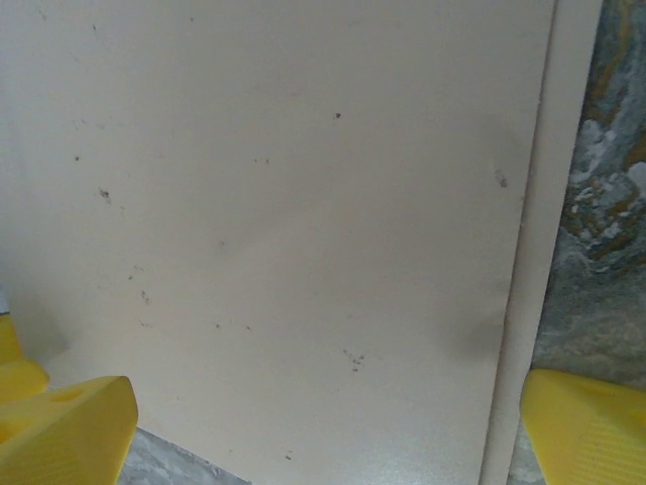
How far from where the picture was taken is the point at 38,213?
18.1cm

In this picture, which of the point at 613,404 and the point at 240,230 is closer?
the point at 613,404

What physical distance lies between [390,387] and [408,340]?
0.058 feet

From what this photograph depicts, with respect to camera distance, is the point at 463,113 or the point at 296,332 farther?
the point at 296,332

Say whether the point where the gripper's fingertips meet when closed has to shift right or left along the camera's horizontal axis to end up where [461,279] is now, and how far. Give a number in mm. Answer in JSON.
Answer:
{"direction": "right", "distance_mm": 30}

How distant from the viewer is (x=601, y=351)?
0.083 meters

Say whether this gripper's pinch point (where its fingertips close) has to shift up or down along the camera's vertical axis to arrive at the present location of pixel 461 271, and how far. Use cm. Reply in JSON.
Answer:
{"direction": "up", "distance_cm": 2.9}

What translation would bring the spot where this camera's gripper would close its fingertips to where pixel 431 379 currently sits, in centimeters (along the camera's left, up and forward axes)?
(-2.7, 0.0, 0.8)

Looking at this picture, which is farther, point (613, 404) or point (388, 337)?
point (388, 337)

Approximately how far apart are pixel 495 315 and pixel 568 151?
3.7 centimetres

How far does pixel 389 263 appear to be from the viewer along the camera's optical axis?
0.317 feet

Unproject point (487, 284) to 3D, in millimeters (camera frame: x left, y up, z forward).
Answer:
(-36, -9, 86)

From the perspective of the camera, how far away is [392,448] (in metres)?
0.117

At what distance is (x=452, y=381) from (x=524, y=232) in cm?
4.2

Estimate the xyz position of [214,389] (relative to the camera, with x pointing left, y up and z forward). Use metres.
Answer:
(0.044, -0.058, 0.156)

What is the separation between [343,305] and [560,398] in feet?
0.176

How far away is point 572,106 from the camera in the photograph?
70 millimetres

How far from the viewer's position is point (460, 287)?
0.090 metres

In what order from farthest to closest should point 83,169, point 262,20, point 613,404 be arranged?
point 83,169, point 262,20, point 613,404

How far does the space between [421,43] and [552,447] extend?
88 mm

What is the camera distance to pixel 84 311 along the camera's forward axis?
192 mm

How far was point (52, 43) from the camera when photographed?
0.138 m

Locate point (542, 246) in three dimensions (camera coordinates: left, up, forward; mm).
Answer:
(-44, -1, 79)

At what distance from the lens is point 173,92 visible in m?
0.115

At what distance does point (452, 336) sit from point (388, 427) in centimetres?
4.0

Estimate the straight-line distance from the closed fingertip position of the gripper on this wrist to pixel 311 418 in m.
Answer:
0.045

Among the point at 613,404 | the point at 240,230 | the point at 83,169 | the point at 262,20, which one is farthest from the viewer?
the point at 83,169
